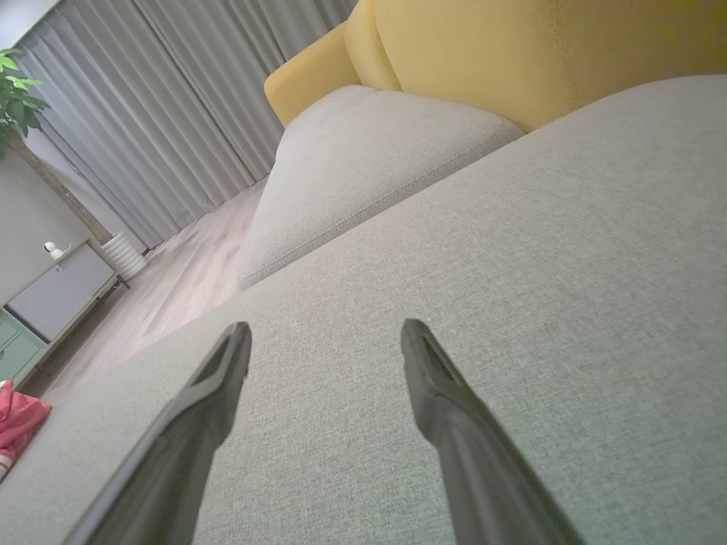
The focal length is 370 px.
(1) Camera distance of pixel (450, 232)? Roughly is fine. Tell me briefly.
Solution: From where the picture was taken, pixel (450, 232) is about 32 cm away.
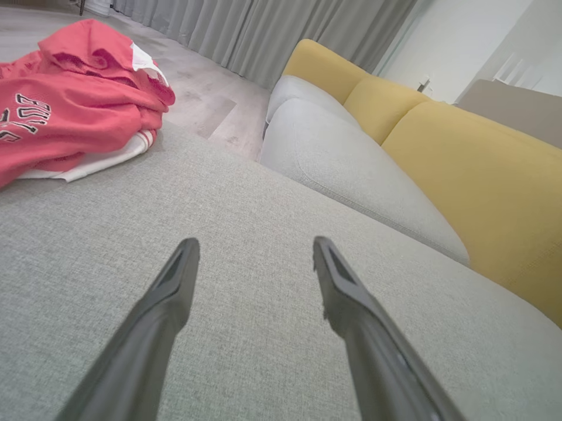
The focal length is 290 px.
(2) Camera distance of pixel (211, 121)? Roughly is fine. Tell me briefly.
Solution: From where the picture was taken, pixel (211, 121) is about 166 cm away.
